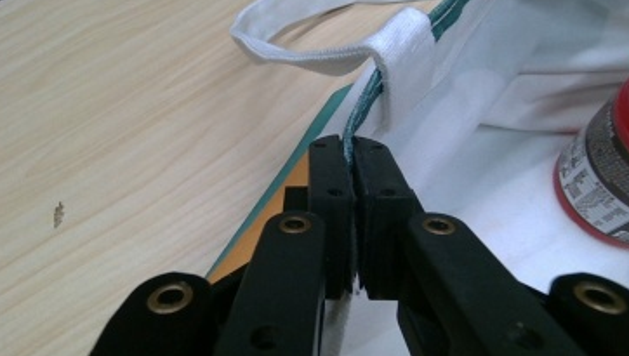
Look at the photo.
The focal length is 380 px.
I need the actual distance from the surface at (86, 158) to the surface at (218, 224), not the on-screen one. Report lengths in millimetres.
about 101 millimetres

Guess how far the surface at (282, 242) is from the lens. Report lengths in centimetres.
about 7.1 centimetres

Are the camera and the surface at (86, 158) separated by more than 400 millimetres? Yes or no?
no

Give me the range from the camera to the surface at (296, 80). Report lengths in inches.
about 9.6 inches

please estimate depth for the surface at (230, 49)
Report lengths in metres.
about 0.262 metres

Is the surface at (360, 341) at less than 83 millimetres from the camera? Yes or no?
no

